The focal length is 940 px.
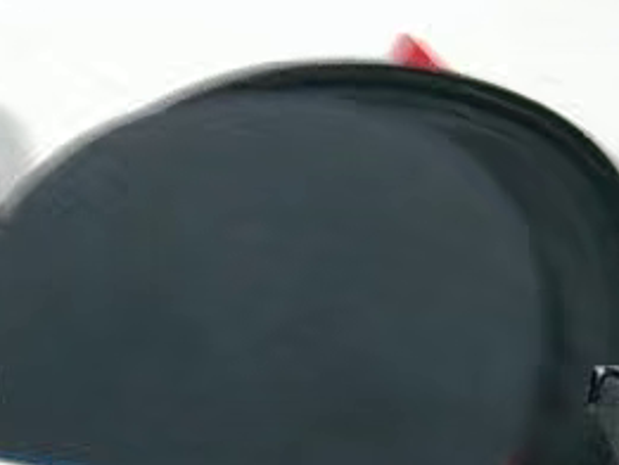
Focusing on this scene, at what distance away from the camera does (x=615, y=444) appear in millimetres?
106

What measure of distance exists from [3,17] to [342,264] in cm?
21.6

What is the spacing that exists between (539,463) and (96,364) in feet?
0.35

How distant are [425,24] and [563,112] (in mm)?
71

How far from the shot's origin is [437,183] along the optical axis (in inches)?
10.93

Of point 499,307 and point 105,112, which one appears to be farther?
point 105,112

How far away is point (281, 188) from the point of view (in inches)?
11.03

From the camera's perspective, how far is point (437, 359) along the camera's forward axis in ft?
0.76

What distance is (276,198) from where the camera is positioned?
27.7 cm

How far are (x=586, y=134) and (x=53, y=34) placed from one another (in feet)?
0.68

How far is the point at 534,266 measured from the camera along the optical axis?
0.828ft

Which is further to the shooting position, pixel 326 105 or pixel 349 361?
pixel 326 105

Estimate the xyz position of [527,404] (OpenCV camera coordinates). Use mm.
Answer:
(50, 40, 223)

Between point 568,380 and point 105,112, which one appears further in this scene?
point 105,112

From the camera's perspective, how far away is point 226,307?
0.25 metres

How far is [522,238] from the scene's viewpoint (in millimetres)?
260

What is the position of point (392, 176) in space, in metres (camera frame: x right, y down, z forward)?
(0.023, -0.016, 0.281)

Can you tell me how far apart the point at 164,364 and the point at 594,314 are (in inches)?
4.22

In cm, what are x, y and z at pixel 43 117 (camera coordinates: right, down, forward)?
(-9.5, -4.1, 33.1)

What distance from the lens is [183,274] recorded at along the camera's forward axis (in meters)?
0.26

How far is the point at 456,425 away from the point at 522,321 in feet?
0.12
